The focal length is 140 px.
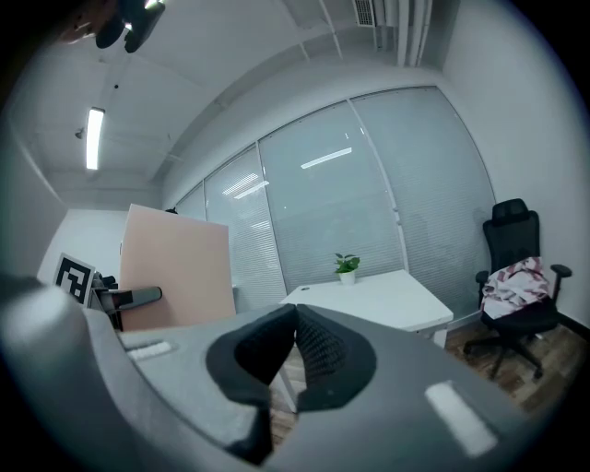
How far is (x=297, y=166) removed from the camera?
1281 mm

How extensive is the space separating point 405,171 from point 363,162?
14.17 inches

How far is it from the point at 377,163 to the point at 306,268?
1.118 m

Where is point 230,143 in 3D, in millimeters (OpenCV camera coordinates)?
(-942, -1318, 1667)

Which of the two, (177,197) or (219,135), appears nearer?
(219,135)

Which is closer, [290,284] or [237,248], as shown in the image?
[290,284]

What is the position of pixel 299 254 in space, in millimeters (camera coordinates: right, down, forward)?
(31, 182, 1281)

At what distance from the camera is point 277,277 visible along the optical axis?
1373 mm

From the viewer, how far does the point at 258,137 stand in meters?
1.445

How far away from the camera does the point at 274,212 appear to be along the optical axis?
1382mm

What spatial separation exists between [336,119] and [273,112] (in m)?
0.845

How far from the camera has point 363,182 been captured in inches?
41.41

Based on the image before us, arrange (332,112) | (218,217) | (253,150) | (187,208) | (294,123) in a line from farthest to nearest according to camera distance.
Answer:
(187,208)
(218,217)
(253,150)
(294,123)
(332,112)

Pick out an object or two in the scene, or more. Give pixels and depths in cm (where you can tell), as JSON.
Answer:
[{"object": "small potted plant", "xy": [348, 265], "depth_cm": 85.2}, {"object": "box", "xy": [175, 267]}]

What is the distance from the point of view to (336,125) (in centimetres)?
111.6

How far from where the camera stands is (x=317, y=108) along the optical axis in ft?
3.834

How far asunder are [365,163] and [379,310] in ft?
3.635

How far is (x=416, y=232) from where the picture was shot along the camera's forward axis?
2.937ft
